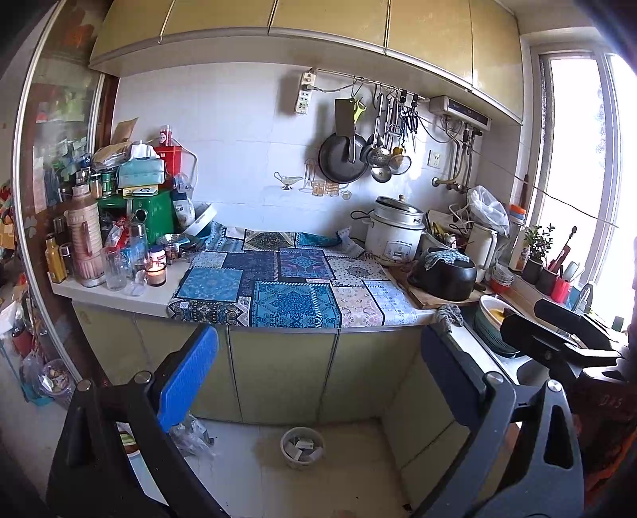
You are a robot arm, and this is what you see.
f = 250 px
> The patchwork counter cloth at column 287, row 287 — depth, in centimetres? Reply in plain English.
About 77.8 cm.
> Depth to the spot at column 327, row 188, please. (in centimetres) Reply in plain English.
It's about 109.2 cm away.
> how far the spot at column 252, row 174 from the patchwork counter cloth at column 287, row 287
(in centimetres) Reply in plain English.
Best guess: 55.2 cm.
